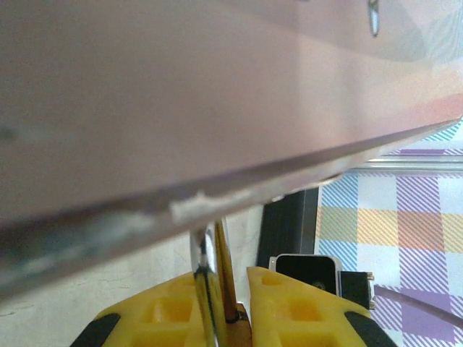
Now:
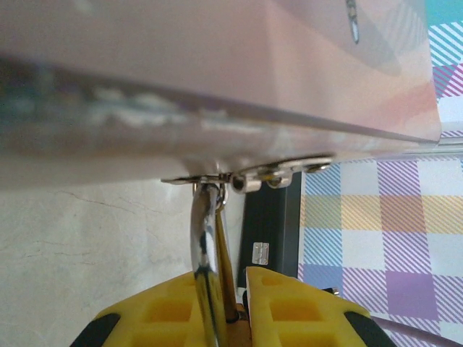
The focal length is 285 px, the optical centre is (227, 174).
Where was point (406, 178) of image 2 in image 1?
[425, 194]
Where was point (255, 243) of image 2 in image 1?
[271, 258]
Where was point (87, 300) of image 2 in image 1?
hidden
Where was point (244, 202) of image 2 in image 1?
[262, 215]
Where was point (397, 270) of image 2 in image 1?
[412, 287]
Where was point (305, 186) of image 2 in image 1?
[322, 197]
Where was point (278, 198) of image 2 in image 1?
[296, 214]
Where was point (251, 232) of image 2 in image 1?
[267, 246]
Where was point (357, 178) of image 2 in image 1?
[375, 192]
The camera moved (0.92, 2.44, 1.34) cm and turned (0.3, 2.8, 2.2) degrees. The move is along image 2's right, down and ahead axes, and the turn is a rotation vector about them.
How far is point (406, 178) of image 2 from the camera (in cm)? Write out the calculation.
Match in image 1: (425, 194)
Lens distortion: small
Corrected for the turn = (425, 194) rotated by (-0.3, -2.8, -2.2) degrees = (406, 188)
Disparity in y = 188 - 178 = 10 px
Pixels from centre = 188 - 174 = 14 px
Depth = (focal length * move down - pixels from centre * move ahead) / disparity = (285 * 2.44 - 14 * 1.34) / 10 = (695.4 - 18.76) / 10 = 676.64 / 10 = 67.7 cm
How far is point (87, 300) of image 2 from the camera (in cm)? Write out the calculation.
Match in image 1: hidden, so can't triangulate
Estimated depth ≈ 16.7 cm
